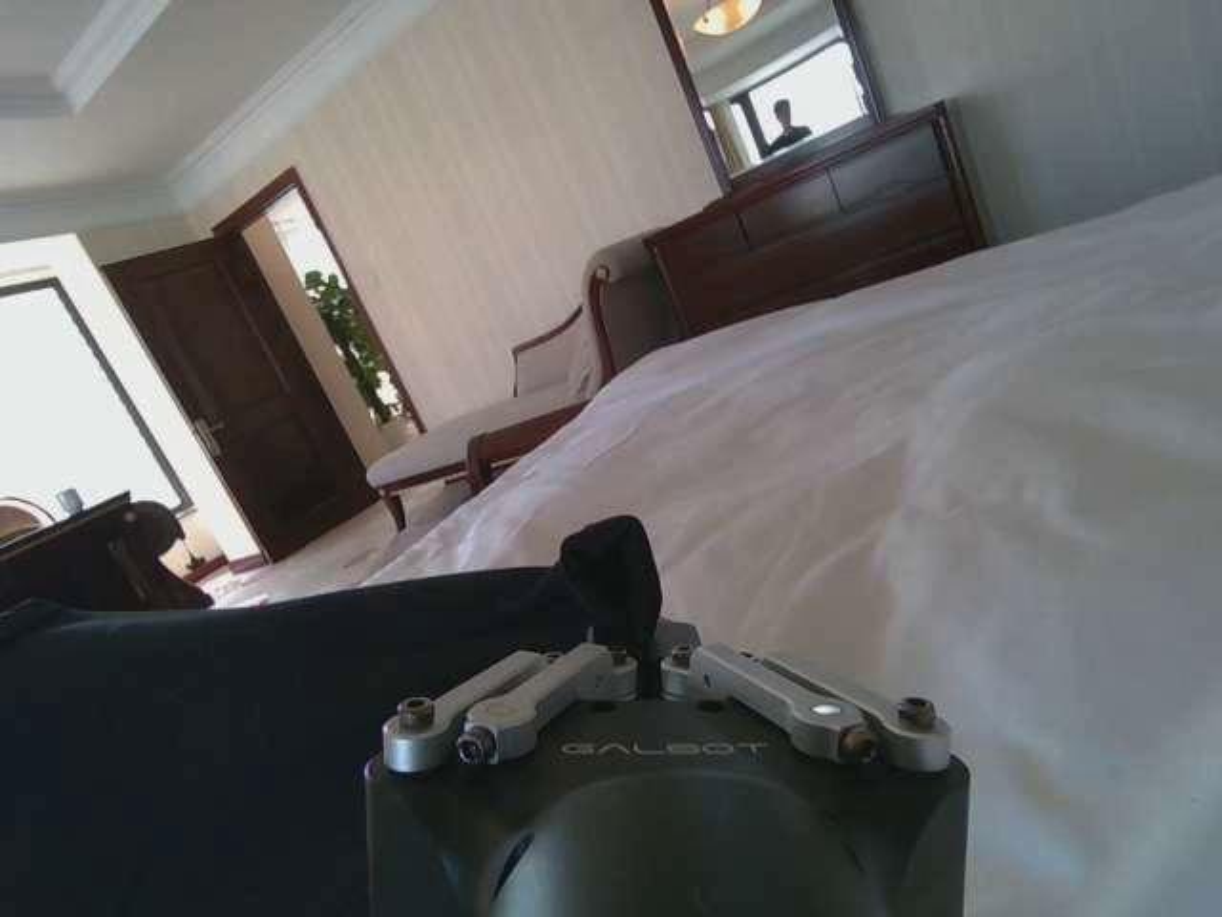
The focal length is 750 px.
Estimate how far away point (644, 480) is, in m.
0.74
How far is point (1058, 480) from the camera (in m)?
0.41
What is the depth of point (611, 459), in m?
0.86
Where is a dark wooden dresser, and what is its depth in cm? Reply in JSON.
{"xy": [881, 209], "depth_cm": 254.8}
